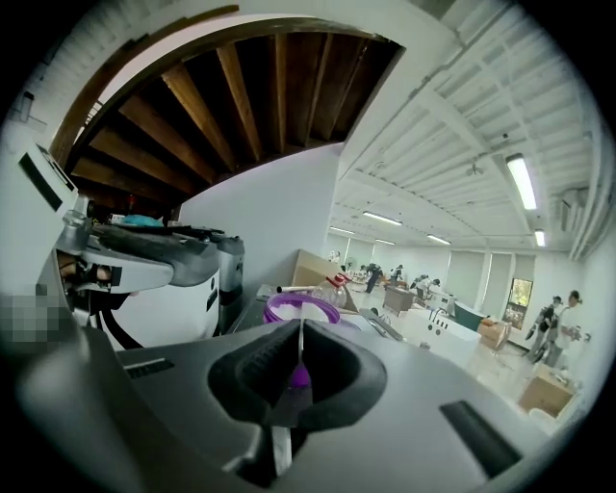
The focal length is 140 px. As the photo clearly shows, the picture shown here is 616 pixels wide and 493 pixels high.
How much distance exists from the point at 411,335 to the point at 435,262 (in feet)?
10.219

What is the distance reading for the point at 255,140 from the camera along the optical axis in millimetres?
1080

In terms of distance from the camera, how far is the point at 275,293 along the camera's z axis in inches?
49.22

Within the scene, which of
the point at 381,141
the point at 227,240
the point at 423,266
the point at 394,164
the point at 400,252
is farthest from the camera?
the point at 400,252

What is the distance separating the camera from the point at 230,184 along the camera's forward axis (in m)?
1.406

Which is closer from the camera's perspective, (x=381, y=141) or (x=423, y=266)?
(x=381, y=141)

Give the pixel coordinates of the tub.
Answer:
[300, 309]

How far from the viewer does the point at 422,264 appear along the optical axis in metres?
4.347

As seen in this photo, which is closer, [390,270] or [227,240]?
[227,240]

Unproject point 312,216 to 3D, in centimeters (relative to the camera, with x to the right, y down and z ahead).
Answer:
(8.8, -38.1, 161.7)

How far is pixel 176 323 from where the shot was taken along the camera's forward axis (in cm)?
31.5

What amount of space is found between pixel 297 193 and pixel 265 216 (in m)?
0.445

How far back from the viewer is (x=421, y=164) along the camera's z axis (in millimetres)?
1513

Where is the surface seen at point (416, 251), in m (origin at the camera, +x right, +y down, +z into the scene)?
(4.211, 0.074, 4.685)

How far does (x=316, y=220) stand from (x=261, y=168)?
33.07 inches

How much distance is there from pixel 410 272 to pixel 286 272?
5.108 m

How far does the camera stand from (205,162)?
3.564ft

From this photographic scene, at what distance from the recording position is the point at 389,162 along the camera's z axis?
1732mm
